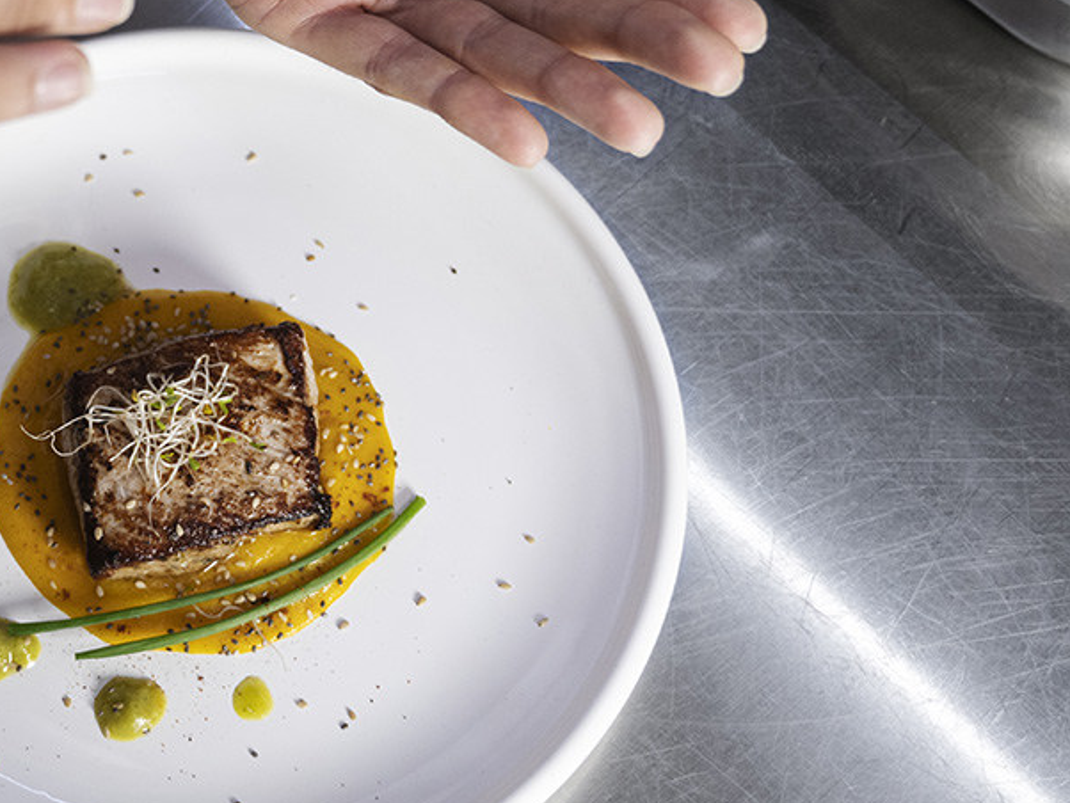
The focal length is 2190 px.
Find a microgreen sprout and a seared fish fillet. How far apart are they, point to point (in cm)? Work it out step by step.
Microgreen sprout: pixel (159, 425), depth ≈ 59.1 cm
Seared fish fillet: pixel (192, 448), depth ≈ 58.6 cm
Difference in the image plane ≈ 1.1 cm
Depth difference = 59.1 − 58.6 = 0.5 cm
Distance = √(difference in the image plane² + depth difference²) = √(1.1² + 0.5²) = 1.2 cm
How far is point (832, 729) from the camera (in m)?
0.587
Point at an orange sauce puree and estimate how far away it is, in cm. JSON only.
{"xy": [54, 505], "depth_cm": 60.5}
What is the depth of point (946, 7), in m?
0.697
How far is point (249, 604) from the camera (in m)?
0.589
